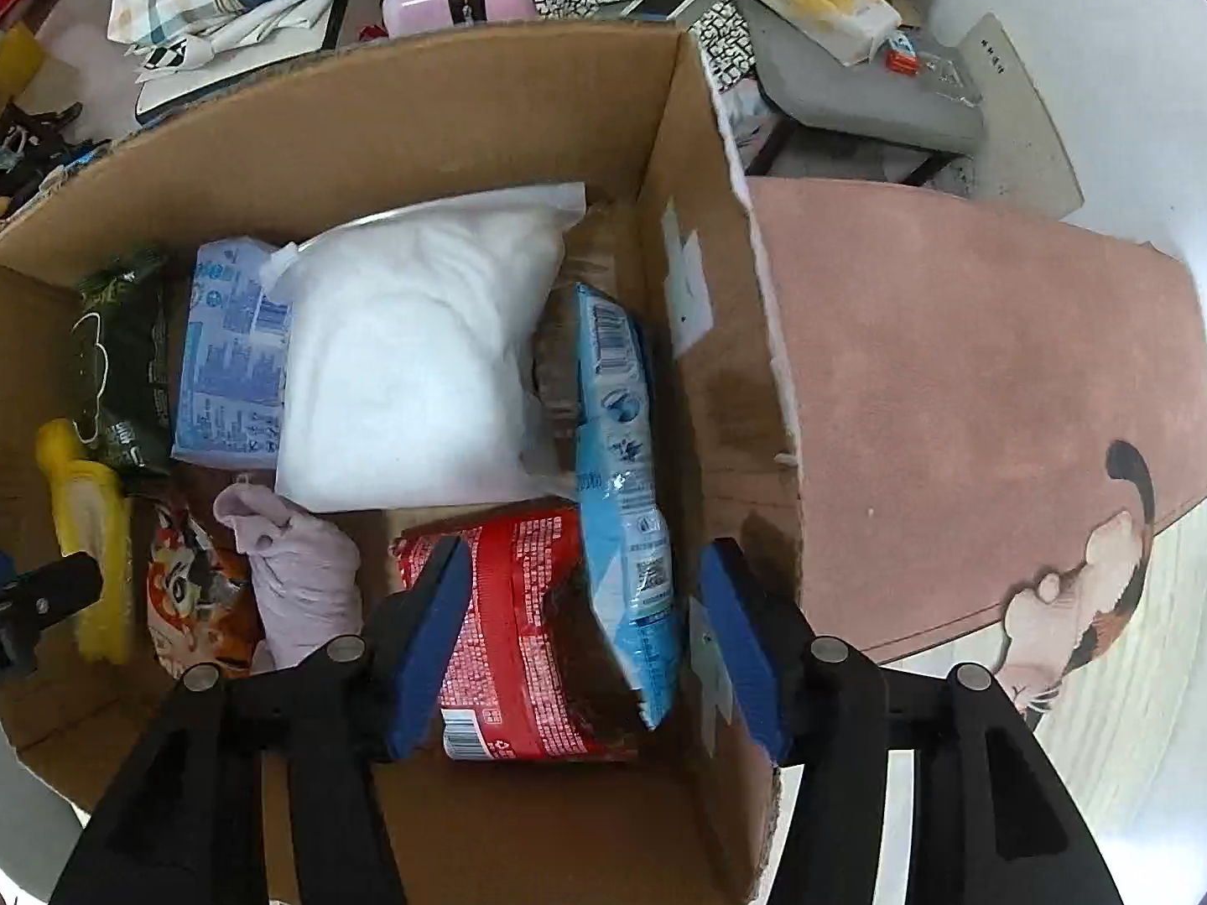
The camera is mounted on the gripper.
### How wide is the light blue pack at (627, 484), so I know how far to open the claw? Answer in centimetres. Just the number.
2.5

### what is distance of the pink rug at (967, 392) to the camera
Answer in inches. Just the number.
8.5

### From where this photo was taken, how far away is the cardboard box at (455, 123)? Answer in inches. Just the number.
5.7

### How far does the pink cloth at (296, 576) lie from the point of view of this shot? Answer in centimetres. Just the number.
15.7

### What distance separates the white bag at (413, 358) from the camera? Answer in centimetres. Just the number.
14.6

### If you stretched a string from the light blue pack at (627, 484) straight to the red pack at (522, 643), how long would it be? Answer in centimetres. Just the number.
6.3

